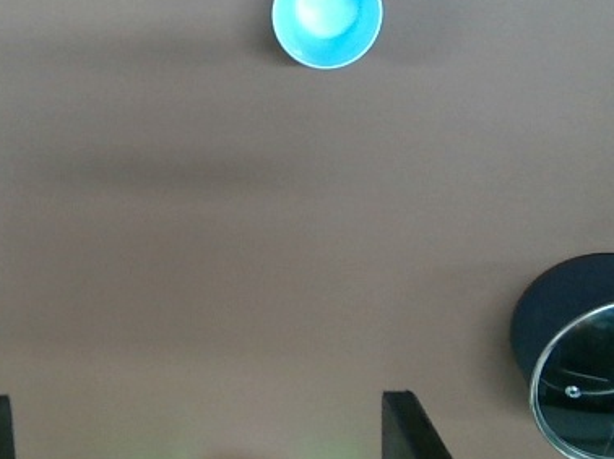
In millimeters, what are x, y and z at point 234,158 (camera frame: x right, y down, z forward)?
(-65, -65, 560)

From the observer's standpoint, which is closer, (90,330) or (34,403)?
(90,330)

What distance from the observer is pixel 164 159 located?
562mm

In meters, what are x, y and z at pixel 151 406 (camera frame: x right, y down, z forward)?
(-0.168, 0.190, 0.681)

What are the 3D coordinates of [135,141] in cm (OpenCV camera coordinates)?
(-15.6, -8.0, 55.5)

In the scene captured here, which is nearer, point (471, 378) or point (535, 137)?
point (535, 137)

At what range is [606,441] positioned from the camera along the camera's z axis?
0.582 metres

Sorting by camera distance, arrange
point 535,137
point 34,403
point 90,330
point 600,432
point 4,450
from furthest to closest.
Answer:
1. point 34,403
2. point 90,330
3. point 600,432
4. point 535,137
5. point 4,450

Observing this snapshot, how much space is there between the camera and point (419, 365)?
647 millimetres

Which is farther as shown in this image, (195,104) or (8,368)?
(8,368)

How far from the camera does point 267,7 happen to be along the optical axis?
50.5 cm

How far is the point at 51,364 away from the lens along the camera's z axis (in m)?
0.663

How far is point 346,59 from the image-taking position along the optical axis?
1.568 feet

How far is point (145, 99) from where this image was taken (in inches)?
21.22

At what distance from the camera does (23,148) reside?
56.0 centimetres

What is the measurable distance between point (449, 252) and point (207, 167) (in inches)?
9.21

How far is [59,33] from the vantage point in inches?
20.27

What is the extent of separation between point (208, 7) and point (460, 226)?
29.4 centimetres

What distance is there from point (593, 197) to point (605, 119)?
2.73 inches

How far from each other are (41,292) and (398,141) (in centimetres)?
38.5

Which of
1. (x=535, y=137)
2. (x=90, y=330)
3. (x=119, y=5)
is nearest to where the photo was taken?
(x=119, y=5)

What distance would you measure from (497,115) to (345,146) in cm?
12.9

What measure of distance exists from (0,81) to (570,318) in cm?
52.7
